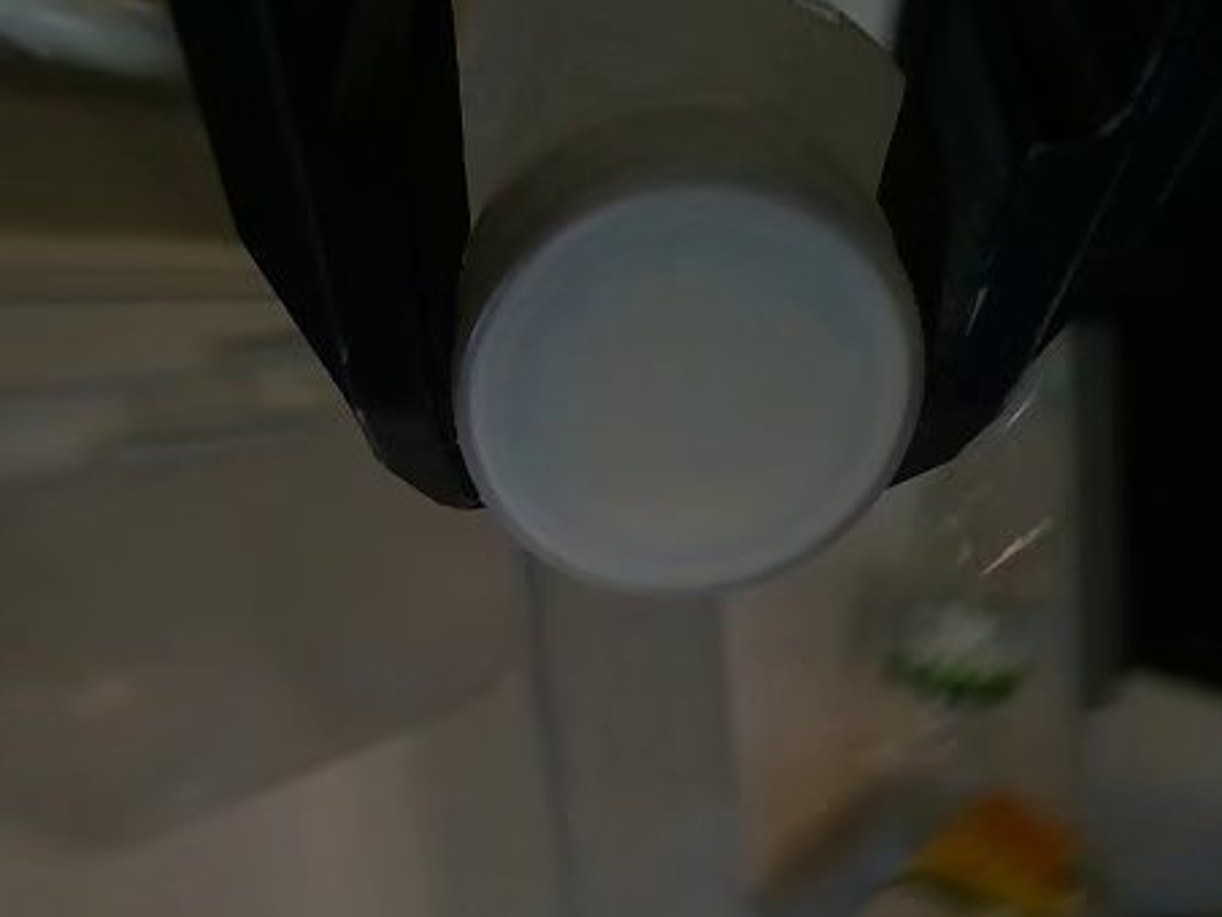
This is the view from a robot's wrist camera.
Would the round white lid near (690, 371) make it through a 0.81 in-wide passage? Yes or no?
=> No
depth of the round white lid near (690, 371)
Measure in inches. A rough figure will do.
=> Approx. 3 in
